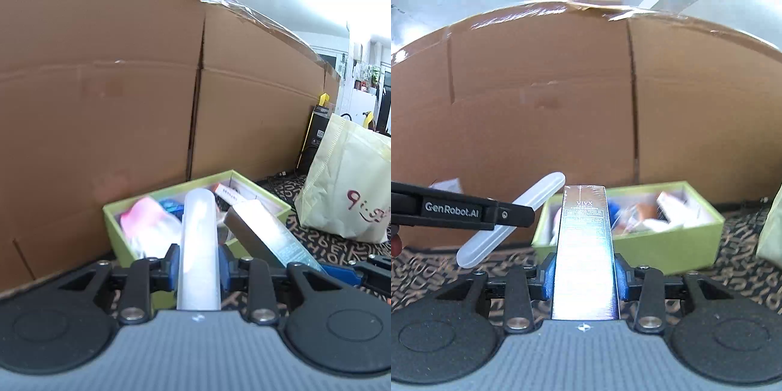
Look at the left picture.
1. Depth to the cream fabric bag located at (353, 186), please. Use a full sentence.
The cream fabric bag located at (353, 186) is at a depth of 384 mm.
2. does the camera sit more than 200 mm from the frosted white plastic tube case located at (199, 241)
No.
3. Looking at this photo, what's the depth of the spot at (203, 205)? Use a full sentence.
From the lens, the spot at (203, 205) is about 165 mm away.
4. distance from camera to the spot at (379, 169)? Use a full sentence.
The distance from the camera to the spot at (379, 169) is 324 mm.
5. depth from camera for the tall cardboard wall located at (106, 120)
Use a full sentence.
From where the picture was taken, the tall cardboard wall located at (106, 120) is about 286 mm away.
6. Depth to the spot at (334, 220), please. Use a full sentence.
Relative to the camera, the spot at (334, 220) sits at a depth of 427 mm.
